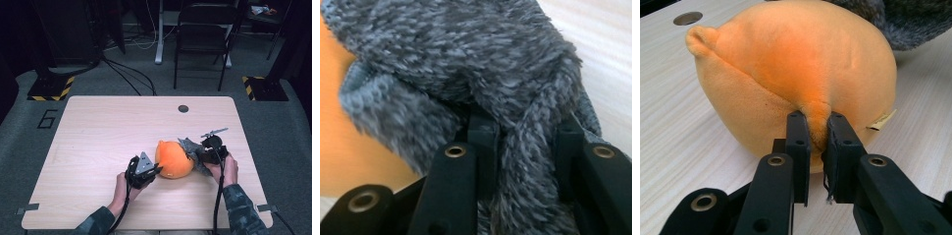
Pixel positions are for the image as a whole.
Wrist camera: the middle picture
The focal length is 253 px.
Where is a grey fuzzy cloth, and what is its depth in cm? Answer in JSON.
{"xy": [463, 55], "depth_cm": 8.0}
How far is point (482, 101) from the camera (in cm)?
8.4
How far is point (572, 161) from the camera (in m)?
0.077
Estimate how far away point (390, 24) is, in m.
0.083
